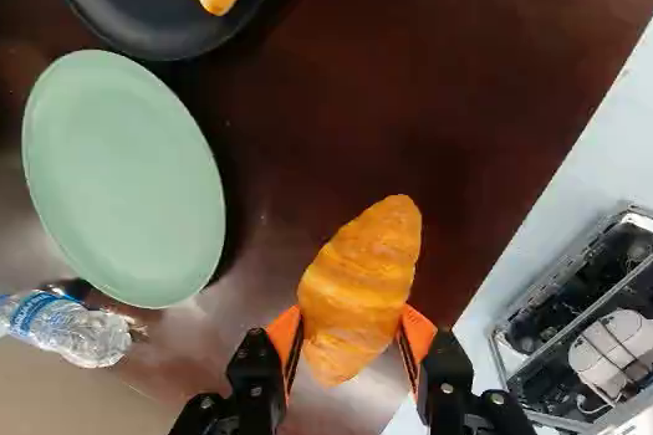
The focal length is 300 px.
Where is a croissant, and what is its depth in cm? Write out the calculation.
Position in the image: (353, 291)
Opposite edges: (306, 268), (403, 304)
Size in the image = √((403 − 306)² + (304 − 268)²) = 103 px
Actual size ≈ 5.9 cm
Depth = focal length × actual size / size in the image = 300 × 5.9 / 103 = 17.2 cm
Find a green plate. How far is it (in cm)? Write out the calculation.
Position in the image: (121, 169)
Opposite edges: (62, 58), (183, 299)
Size in the image = √((183 − 62)² + (299 − 58)²) = 270 px
Actual size ≈ 25.4 cm
Depth = focal length × actual size / size in the image = 300 × 25.4 / 270 = 28.2 cm
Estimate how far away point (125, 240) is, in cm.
33.3
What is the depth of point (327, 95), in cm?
23.6
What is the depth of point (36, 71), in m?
0.30
